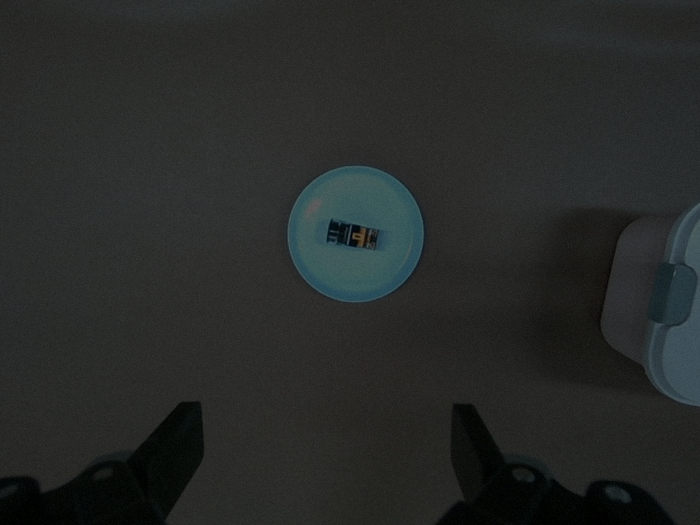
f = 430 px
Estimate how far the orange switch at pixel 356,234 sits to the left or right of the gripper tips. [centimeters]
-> 1.3 centimeters right.
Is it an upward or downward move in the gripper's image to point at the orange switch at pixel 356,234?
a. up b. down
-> a. up
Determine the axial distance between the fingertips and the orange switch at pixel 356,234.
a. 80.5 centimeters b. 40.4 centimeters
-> b. 40.4 centimeters
